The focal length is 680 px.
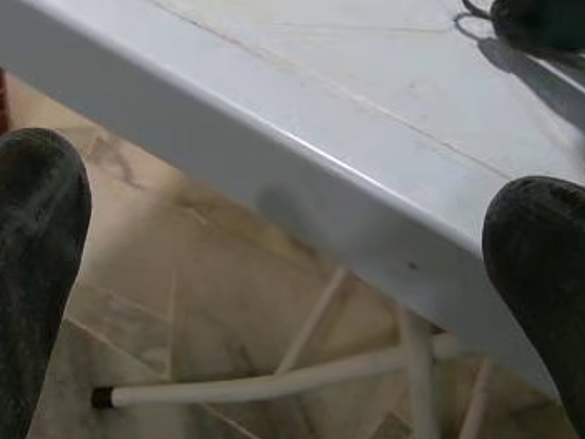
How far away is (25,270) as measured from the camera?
7.4 centimetres

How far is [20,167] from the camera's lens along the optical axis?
85mm

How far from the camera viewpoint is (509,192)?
0.341ft

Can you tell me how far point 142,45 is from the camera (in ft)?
0.720

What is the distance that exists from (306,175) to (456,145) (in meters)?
0.051

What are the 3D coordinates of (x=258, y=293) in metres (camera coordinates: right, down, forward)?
(-0.054, 0.107, 1.000)

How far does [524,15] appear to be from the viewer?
239mm

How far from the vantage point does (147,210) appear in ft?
3.431

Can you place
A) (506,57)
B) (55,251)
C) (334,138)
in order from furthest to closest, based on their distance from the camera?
(506,57) → (334,138) → (55,251)

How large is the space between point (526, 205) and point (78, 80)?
0.179m

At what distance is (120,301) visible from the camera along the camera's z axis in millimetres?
955

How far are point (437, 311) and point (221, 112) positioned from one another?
0.091m

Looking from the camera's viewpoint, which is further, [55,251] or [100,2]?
[100,2]

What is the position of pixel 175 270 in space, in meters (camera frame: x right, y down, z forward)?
(-0.176, 0.074, 0.997)

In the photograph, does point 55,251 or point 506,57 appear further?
point 506,57

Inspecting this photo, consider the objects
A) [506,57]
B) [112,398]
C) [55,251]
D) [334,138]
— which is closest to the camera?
[55,251]

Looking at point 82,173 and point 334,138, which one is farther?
point 334,138

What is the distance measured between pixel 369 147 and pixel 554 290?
126 millimetres

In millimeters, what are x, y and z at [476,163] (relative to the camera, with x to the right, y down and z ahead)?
(57, -18, 216)

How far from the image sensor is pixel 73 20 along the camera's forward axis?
222 millimetres

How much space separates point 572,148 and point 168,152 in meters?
0.136

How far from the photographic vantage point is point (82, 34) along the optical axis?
0.220m

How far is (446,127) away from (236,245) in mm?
831
